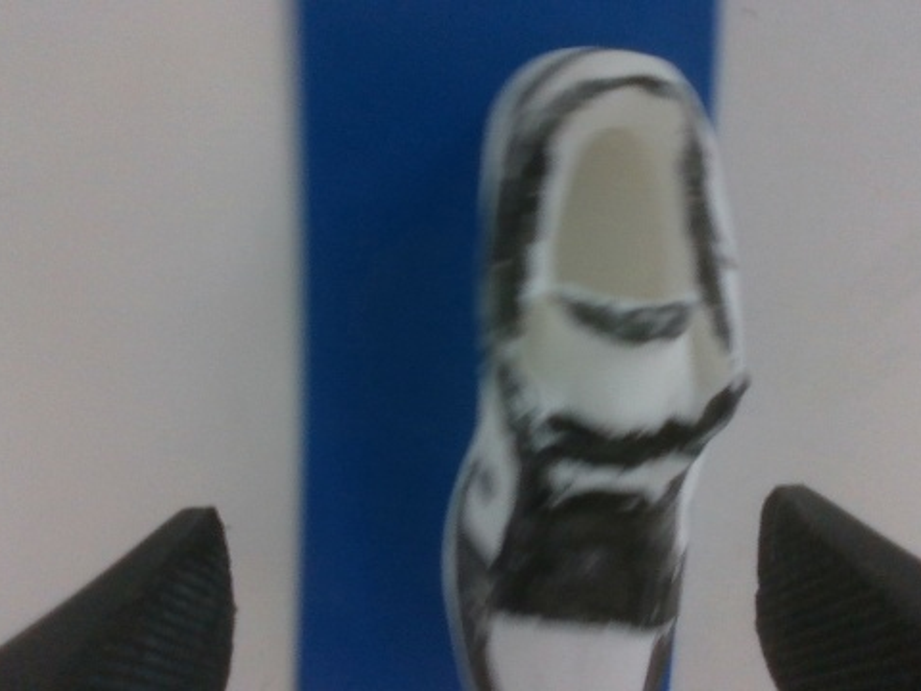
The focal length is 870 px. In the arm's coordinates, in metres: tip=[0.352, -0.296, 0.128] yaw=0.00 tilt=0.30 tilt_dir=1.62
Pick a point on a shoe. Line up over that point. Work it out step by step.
Shoe: pixel (603, 402)
Spot straight below the gripper: (496, 502)
Offset right in the image ≈ 0.019 m
Offset up in the image ≈ 0.019 m
Image right, in the arm's axes = (cos(yaw), sin(yaw)) = (cos(0.00), sin(0.00)) = (1.000, 0.000)
Image up, in the arm's axes = (-sin(yaw), cos(yaw)) = (0.000, 1.000)
Move = offset right × image right + offset up × image up = 0.019 × (1.000, 0.000) + 0.019 × (0.000, 1.000) = (0.019, 0.019) m
Goal = tip + move = (0.352, -0.296) + (0.019, 0.019) = (0.371, -0.277) m
Distance to move = √(0.019² + 0.019²) = 0.027 m
Lined up to begin with (within 0.02 m)? 0.027 ≥ 0.02, so no
